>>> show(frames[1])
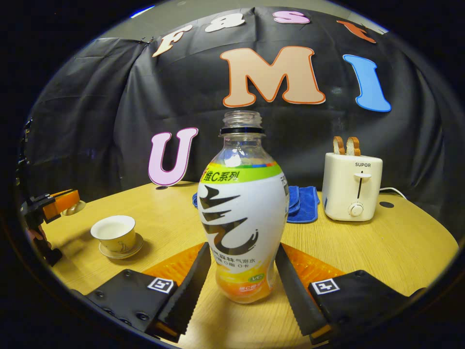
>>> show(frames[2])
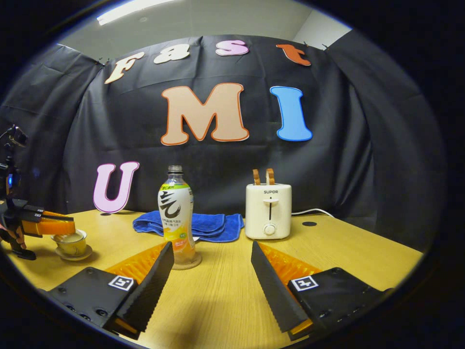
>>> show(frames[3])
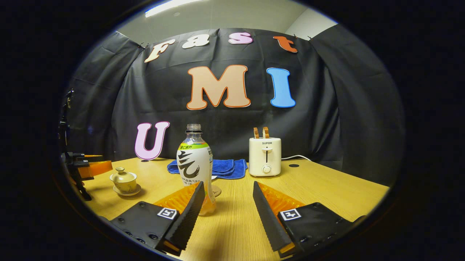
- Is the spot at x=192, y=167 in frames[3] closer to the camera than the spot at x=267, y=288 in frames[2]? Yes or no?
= No.
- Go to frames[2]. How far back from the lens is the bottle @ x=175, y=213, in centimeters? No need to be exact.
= 24
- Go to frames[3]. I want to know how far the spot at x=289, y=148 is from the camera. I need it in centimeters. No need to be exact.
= 61
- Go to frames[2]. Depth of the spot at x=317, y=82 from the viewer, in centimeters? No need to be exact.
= 58
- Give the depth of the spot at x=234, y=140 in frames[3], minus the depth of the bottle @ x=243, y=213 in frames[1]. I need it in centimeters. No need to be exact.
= 58
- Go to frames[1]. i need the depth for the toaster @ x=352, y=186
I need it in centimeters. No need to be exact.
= 24
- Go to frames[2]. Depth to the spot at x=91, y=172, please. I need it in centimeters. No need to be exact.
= 67
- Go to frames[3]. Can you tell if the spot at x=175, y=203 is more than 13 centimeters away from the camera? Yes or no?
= No.
